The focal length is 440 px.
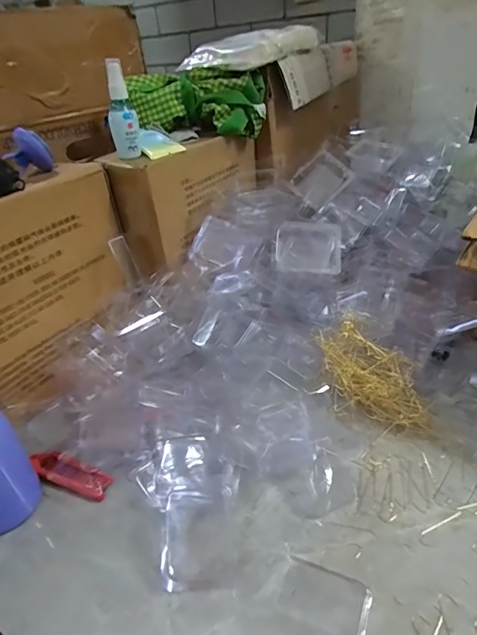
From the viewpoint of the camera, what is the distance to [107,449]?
1.590 feet

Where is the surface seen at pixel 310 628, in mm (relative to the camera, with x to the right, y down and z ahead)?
(57, 248, 347)

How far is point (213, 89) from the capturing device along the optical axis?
2.217ft

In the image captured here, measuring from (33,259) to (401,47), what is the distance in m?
0.818

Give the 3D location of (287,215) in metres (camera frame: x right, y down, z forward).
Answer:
(0.074, -0.153, 0.651)

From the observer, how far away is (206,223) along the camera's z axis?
65.2cm

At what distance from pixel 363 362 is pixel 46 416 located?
0.416 meters

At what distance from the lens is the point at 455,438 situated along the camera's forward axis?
48.9 cm

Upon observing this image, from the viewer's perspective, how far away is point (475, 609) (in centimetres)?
34.7

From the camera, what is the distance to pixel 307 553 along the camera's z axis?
0.395 m

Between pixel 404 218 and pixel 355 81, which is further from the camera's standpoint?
pixel 355 81

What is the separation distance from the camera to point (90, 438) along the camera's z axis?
475 mm

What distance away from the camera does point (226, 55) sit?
26.45 inches

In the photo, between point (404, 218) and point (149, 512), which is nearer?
point (149, 512)

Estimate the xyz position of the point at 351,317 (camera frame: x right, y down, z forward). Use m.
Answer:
(0.144, 0.000, 0.552)

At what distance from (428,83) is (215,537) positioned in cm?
91.2

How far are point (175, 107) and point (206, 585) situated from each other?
657mm

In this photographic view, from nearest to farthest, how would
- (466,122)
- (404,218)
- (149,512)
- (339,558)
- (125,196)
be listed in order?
(339,558) → (149,512) → (125,196) → (404,218) → (466,122)

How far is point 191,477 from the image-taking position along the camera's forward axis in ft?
1.520

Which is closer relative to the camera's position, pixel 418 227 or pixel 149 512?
pixel 149 512

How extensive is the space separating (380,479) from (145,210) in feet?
1.499

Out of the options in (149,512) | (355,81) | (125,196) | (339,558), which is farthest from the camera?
(355,81)

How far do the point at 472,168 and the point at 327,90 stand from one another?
1.002 ft
